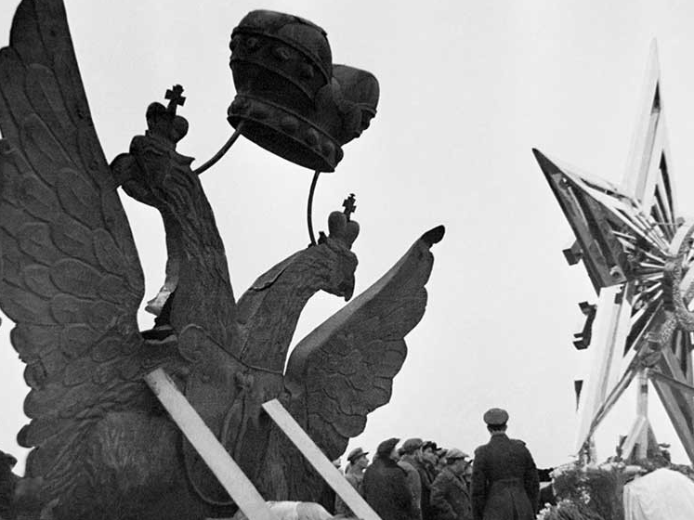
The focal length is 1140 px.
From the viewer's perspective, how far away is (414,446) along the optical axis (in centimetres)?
973

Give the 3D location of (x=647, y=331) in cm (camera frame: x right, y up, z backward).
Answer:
(338, -81, -1299)

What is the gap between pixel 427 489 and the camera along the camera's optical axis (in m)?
9.36

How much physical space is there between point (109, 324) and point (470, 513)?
17.3 ft

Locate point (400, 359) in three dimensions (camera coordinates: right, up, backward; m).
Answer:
(0.30, -0.55, -6.32)

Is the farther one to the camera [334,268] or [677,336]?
[677,336]

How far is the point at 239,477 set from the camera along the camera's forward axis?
442cm

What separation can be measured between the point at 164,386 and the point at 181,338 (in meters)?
0.26

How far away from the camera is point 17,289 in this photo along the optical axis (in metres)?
4.15

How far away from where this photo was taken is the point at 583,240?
12218 mm

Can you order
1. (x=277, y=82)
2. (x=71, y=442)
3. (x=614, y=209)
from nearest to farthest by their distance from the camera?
(x=71, y=442) < (x=277, y=82) < (x=614, y=209)

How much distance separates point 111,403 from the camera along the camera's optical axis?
447 cm

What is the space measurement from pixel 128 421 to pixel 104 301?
1.60ft

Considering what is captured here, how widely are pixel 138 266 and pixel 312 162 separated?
1.28 metres

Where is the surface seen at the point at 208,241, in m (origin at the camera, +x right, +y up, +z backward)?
(-0.60, 0.08, -4.94)

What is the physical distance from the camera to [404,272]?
623 centimetres

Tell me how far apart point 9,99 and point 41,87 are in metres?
0.14

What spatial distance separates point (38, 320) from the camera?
166 inches

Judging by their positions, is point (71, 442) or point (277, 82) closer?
point (71, 442)

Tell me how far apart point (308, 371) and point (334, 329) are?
0.35 metres

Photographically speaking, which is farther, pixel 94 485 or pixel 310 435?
pixel 310 435

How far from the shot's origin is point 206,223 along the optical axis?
494cm

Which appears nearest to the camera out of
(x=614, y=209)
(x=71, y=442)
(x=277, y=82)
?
(x=71, y=442)
